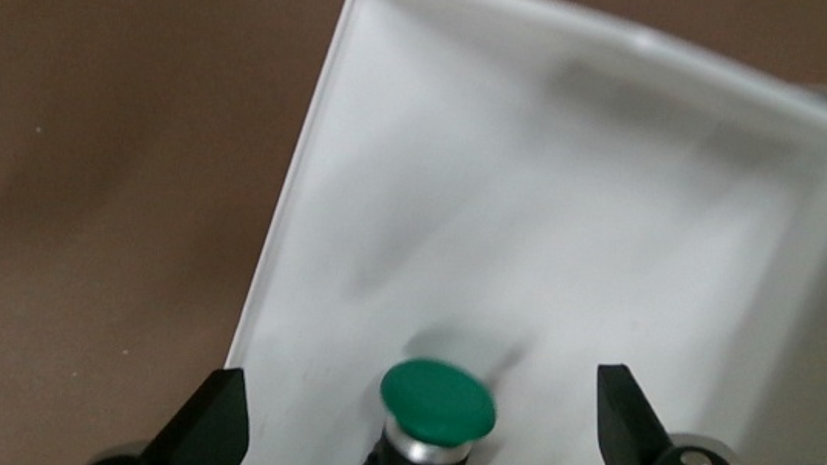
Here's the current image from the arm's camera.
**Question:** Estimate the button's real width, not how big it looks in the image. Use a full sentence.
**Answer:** The estimated width of the button is 1.5 inches.

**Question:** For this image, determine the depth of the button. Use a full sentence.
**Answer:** From the lens, the button is about 7.7 inches away.

